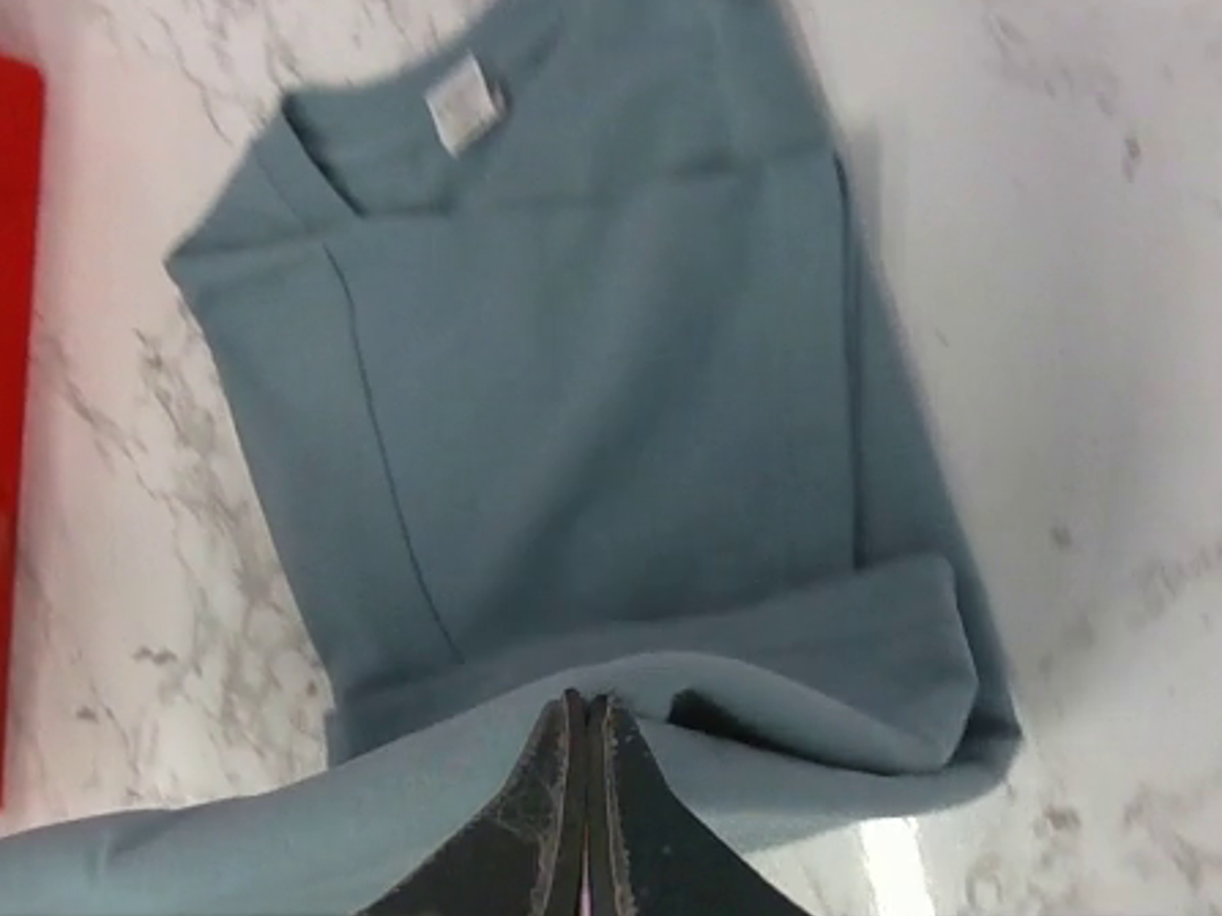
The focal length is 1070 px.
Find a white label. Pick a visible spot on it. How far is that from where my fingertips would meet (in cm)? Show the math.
Where the fingertips would meet: at (588, 729), depth ≈ 14.9 cm
White label: at (463, 105), depth ≈ 35.7 cm
Ahead = object depth − fingertip depth = 35.7 − 14.9 = 20.8 cm
Right of the fingertips ≈ -4.5 cm
Down from the fingertips ≈ -18.0 cm
Total distance = √(ahead² + right² + down²) = √(20.8² + (-4.5)² + (-18.0)²) = 27.9 cm
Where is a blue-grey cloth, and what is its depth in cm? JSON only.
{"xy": [580, 419], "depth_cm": 34.8}
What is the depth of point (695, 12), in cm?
31.5
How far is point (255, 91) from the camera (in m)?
0.41
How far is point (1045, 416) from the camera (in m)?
0.29
